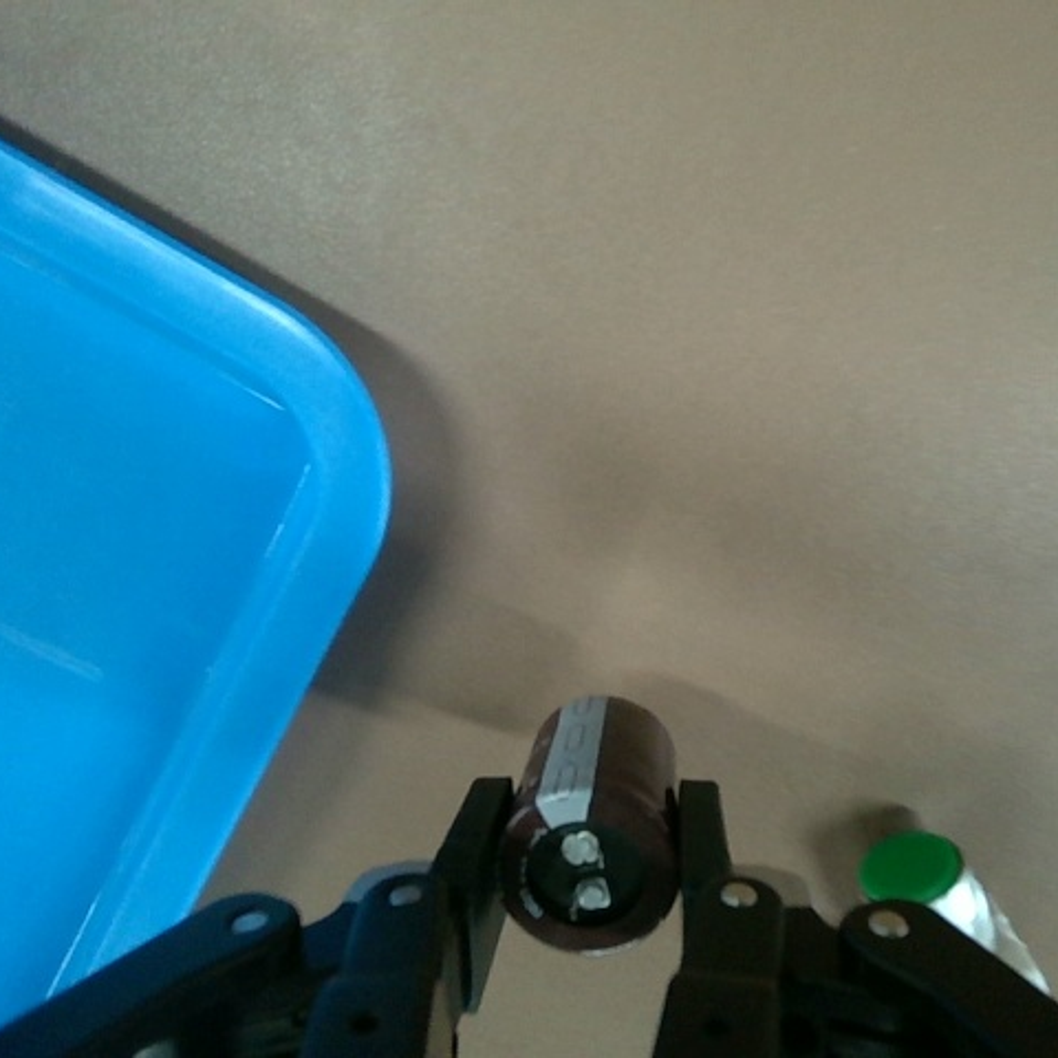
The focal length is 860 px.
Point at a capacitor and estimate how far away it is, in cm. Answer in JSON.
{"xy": [596, 794], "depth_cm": 13.9}
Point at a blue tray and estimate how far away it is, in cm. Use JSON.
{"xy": [111, 574], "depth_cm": 19.4}
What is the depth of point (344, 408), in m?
0.157
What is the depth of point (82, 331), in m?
0.181
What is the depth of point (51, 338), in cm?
18.1
